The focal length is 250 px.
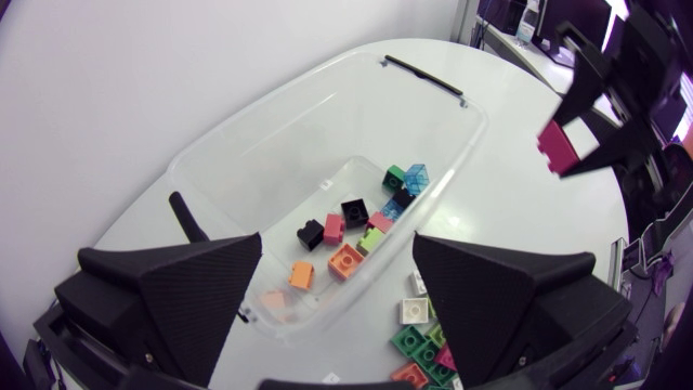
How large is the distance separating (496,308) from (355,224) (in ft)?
0.92

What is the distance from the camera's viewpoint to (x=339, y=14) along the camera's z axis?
1.790ft

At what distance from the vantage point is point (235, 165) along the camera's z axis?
9.41 inches

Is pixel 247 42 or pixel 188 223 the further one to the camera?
pixel 247 42

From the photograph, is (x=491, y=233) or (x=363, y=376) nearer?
(x=363, y=376)

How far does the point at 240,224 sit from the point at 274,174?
0.08 m

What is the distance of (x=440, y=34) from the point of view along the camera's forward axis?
3.498 ft

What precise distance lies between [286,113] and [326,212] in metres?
0.16

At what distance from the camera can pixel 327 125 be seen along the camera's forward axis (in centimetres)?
31.5

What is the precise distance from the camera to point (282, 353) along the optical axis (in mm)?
241

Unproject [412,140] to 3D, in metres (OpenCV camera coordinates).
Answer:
(0.102, -0.049, 0.317)

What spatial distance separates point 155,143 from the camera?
1.216 feet

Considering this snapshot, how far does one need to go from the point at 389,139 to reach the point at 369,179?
73mm

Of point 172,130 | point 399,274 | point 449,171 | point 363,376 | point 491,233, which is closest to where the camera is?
point 449,171

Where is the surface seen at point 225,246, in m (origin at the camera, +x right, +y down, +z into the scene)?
(-0.036, 0.023, 0.072)

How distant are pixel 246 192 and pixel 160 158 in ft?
0.92

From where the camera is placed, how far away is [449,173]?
0.17 meters

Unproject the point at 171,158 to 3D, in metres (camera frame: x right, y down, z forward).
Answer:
(-0.335, -0.037, 0.418)

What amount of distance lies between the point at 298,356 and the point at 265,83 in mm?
524

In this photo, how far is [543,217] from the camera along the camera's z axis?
0.33m

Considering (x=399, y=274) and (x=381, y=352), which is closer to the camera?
(x=381, y=352)

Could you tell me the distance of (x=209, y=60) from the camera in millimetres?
375

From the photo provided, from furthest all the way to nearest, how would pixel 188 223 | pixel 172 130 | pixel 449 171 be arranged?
pixel 172 130 → pixel 449 171 → pixel 188 223
